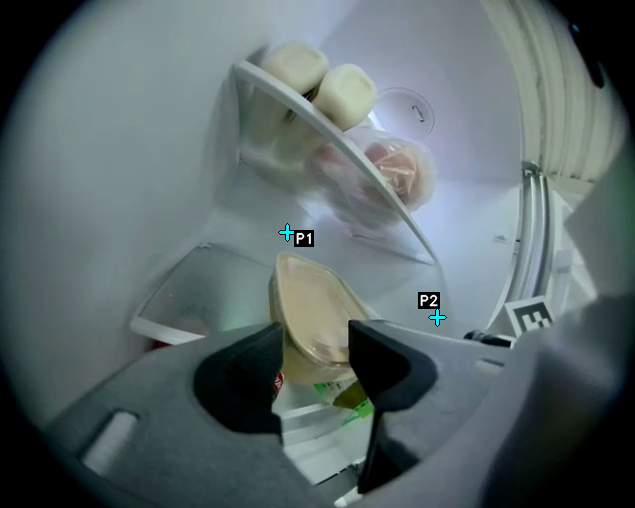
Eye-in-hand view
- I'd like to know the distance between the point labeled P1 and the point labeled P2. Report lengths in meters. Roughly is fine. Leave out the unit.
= 0.39
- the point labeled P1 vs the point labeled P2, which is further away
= point labeled P1
